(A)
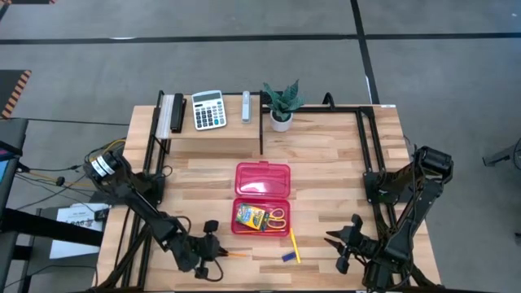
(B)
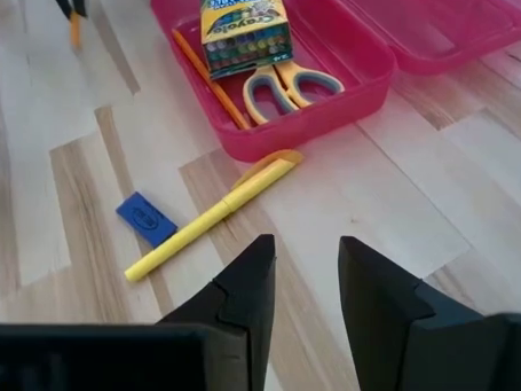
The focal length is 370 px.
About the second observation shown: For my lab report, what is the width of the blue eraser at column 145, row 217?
1.9 cm
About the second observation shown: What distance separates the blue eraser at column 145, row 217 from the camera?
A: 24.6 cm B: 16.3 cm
A
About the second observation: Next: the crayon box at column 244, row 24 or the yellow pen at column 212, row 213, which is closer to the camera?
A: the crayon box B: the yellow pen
B
